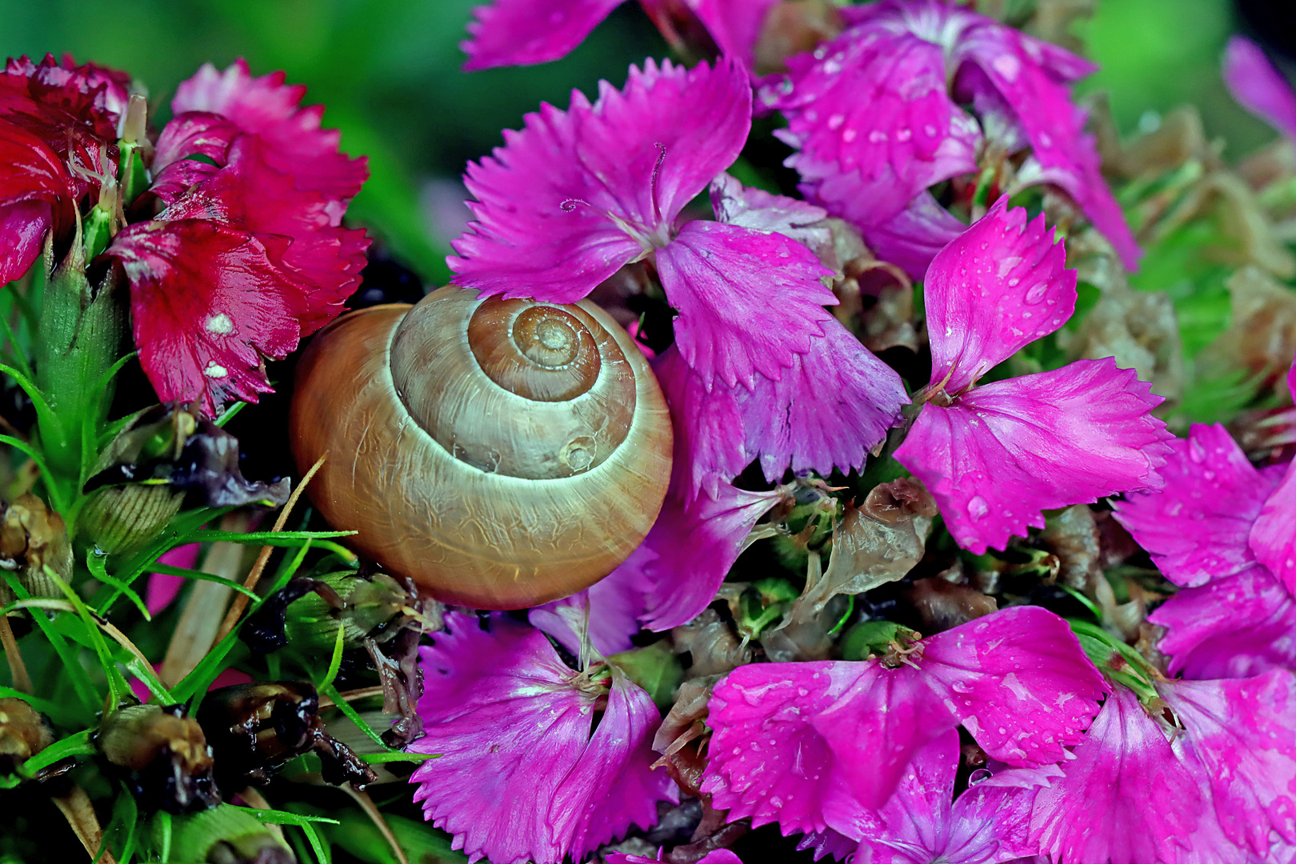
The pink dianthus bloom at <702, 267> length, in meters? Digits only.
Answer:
0.028
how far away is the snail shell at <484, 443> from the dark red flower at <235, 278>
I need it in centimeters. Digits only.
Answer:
1.7
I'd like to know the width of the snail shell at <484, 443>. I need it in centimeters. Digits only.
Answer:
2.1
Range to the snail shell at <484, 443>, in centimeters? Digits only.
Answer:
7.3
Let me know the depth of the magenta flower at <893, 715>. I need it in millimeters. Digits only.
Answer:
75
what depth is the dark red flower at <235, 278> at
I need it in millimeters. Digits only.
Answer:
74
